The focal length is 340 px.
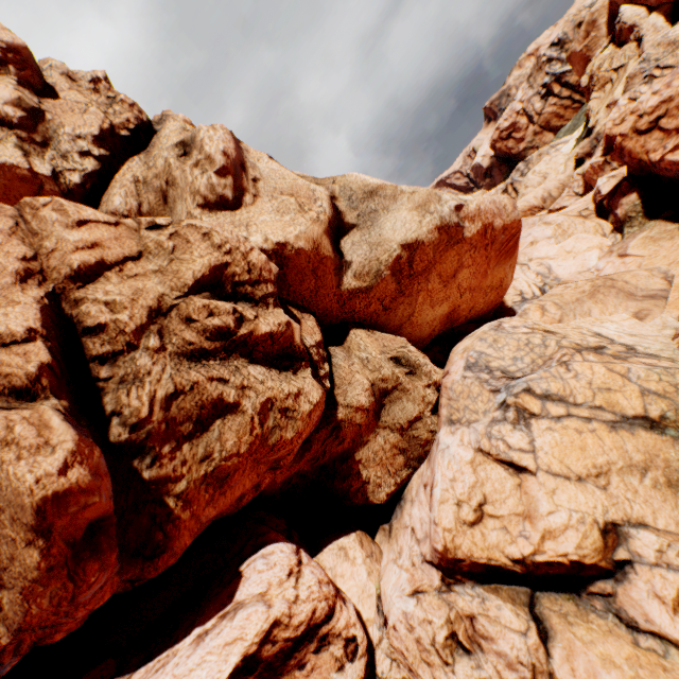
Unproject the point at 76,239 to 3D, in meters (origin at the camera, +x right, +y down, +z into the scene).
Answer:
(-5.24, -2.00, 6.78)

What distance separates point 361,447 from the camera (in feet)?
35.9

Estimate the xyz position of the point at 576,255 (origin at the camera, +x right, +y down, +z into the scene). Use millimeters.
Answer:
(11142, -3963, 15953)

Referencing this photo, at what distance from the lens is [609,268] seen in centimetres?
1423

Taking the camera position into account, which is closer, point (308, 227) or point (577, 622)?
point (577, 622)

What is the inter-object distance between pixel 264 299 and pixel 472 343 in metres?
6.66

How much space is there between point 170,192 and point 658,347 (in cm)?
1560

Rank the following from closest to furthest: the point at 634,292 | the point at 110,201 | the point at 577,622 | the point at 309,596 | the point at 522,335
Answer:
1. the point at 577,622
2. the point at 309,596
3. the point at 522,335
4. the point at 110,201
5. the point at 634,292

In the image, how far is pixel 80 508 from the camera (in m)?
5.20

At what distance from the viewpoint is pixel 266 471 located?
9.24 m

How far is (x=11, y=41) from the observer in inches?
442

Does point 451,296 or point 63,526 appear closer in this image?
point 63,526

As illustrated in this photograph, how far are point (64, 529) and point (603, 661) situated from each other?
31.0 feet

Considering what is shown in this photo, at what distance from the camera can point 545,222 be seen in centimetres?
1823

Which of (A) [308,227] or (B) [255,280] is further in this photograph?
(A) [308,227]

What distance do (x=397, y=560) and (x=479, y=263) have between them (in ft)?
31.5

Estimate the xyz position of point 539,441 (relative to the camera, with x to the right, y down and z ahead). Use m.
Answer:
(4.62, 2.37, 7.85)

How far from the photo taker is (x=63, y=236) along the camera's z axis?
670 cm

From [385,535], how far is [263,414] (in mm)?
7272

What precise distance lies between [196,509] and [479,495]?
6553 millimetres

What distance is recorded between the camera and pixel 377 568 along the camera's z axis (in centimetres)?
1059

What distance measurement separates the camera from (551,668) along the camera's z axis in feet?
20.6

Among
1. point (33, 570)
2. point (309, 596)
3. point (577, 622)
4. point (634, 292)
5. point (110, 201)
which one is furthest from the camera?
point (634, 292)
